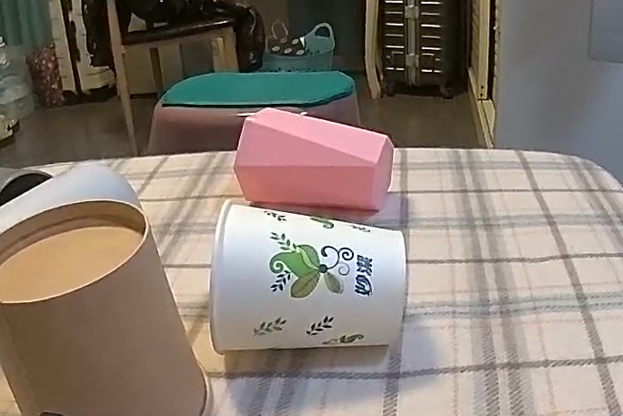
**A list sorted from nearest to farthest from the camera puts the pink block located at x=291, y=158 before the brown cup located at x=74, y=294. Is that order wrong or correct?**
wrong

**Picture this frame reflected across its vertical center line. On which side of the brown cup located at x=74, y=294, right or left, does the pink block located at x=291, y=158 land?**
left

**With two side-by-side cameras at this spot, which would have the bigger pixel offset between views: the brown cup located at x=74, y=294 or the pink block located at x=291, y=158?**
the brown cup

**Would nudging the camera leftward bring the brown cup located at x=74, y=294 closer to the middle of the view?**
yes

